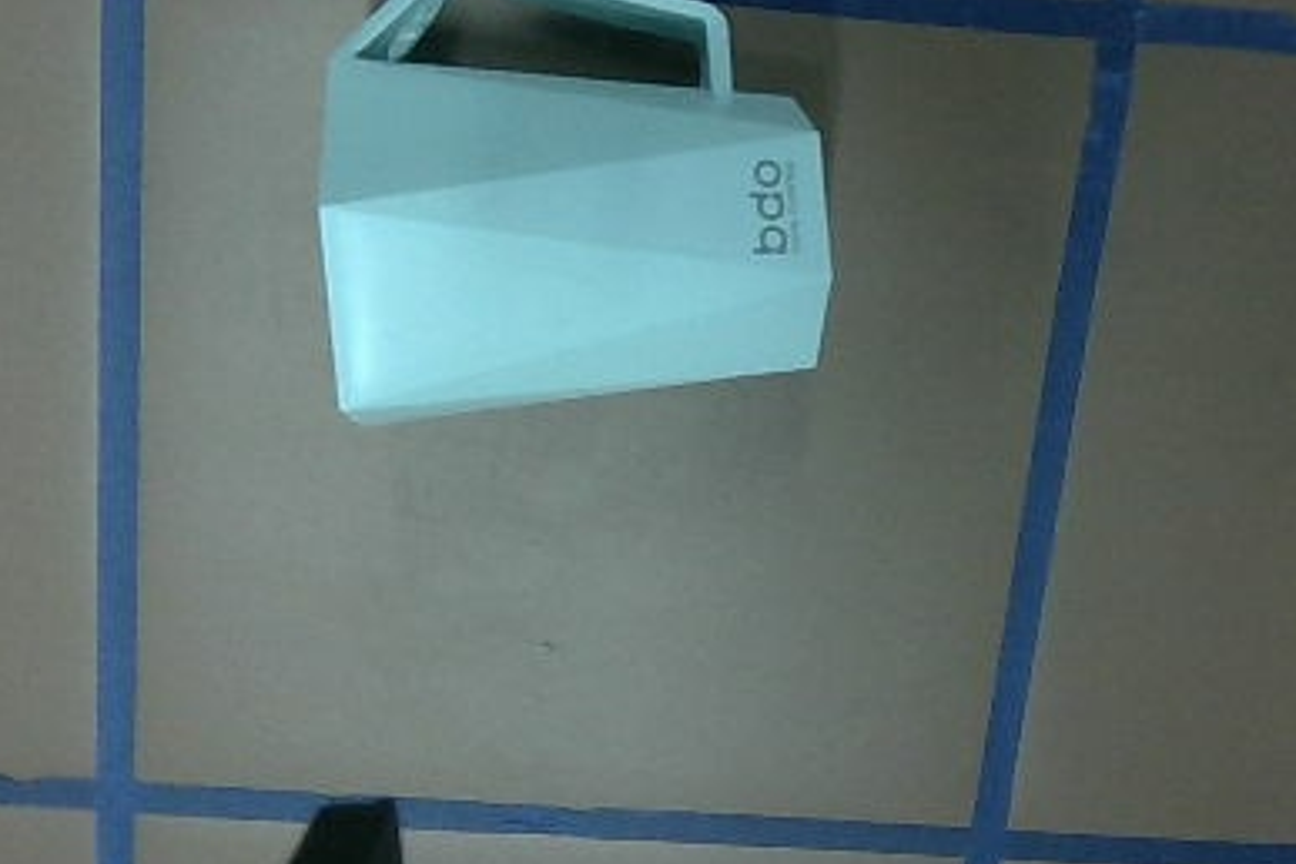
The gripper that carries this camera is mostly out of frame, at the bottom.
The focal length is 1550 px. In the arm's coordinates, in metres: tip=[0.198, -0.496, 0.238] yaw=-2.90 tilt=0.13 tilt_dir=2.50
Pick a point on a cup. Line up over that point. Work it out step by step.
Cup: at (574, 252)
Spot straight below the gripper: (736, 354)
Offset right in the image ~ -0.035 m
Offset up in the image ~ 0.027 m
Image right, in the arm's axes = (cos(yaw), sin(yaw)) = (cos(-2.90), sin(-2.90)) = (-0.971, -0.239)
Image up, in the arm's axes = (-sin(yaw), cos(yaw)) = (0.239, -0.971)
Move = offset right * image right + offset up * image up = -0.035 * (-0.971, -0.239) + 0.027 * (0.239, -0.971) = (0.040, -0.018) m
Goal = tip + move = (0.198, -0.496) + (0.040, -0.018) = (0.238, -0.514) m
Length of the move = sqrt(0.040**2 + (-0.018)**2) = 0.044 m
Already lined up (within 0.02 m)? 0.044 >= 0.02, so no
